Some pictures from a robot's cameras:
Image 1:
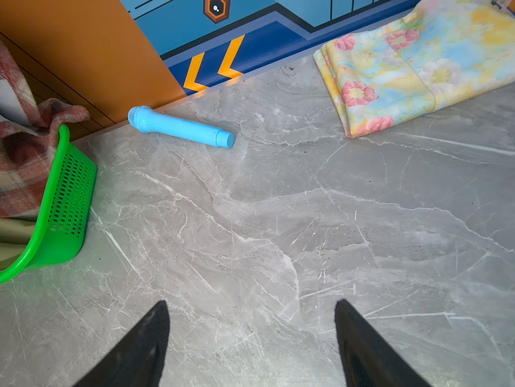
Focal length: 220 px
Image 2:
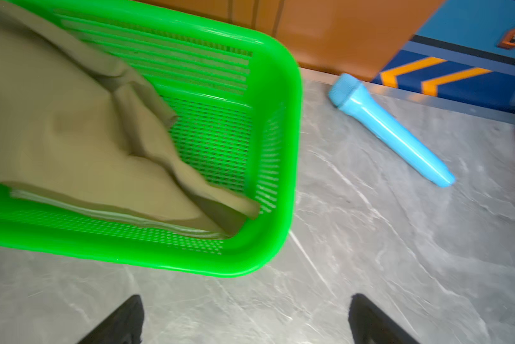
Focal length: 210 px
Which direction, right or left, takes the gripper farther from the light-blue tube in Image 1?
right

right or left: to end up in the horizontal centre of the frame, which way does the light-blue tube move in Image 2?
left

